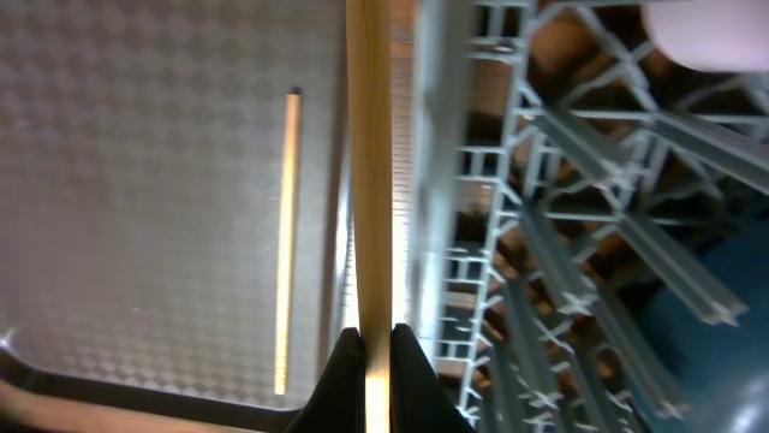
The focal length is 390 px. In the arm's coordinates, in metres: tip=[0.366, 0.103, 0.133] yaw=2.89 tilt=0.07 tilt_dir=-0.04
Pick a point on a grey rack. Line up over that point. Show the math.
Grey rack: pixel (541, 242)
Spot straight below the gripper: (400, 169)
Gap right in the picture ≈ 0.068 m
Gap up in the picture ≈ -0.017 m
Picture right, in the arm's axes = (cos(yaw), sin(yaw)) = (cos(2.89), sin(2.89)) = (-0.969, 0.249)
Picture up, in the arm's axes = (-sin(yaw), cos(yaw)) = (-0.249, -0.969)
Move = gap right × picture right + gap up × picture up = 0.068 × (-0.969, 0.249) + (-0.017) × (-0.249, -0.969) = (-0.062, 0.033) m
Goal = tip + move = (0.366, 0.103) + (-0.062, 0.033) = (0.304, 0.136) m
Length of the move = √((-0.062)² + 0.033²) = 0.070 m
Lined up before moving (within 0.02 m)? 0.070 ≥ 0.02, so no
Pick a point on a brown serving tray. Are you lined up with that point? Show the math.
Brown serving tray: pixel (145, 181)
Spot straight below the gripper: (400, 169)
Gap right in the picture ≈ -0.159 m
Gap up in the picture ≈ -0.014 m
Picture right, in the arm's axes = (cos(yaw), sin(yaw)) = (cos(2.89), sin(2.89)) = (-0.969, 0.249)
Picture up, in the arm's axes = (-sin(yaw), cos(yaw)) = (-0.249, -0.969)
Move = gap right × picture right + gap up × picture up = -0.159 × (-0.969, 0.249) + (-0.014) × (-0.249, -0.969) = (0.158, -0.026) m
Goal = tip + move = (0.366, 0.103) + (0.158, -0.026) = (0.524, 0.077) m
Length of the move = √(0.158² + (-0.026)²) = 0.160 m
Lined up (within 0.02 m)? 0.160 ≥ 0.02, so no
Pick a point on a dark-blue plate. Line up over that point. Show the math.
Dark-blue plate: pixel (705, 351)
Spot straight below the gripper: (400, 169)
Gap right in the picture ≈ 0.137 m
Gap up in the picture ≈ -0.052 m
Picture right, in the arm's axes = (cos(yaw), sin(yaw)) = (cos(2.89), sin(2.89)) = (-0.969, 0.249)
Picture up, in the arm's axes = (-sin(yaw), cos(yaw)) = (-0.249, -0.969)
Move = gap right × picture right + gap up × picture up = 0.137 × (-0.969, 0.249) + (-0.052) × (-0.249, -0.969) = (-0.120, 0.085) m
Goal = tip + move = (0.366, 0.103) + (-0.120, 0.085) = (0.246, 0.188) m
Length of the move = √((-0.120)² + 0.085²) = 0.147 m
Lined up before moving (within 0.02 m)? 0.147 ≥ 0.02, so no
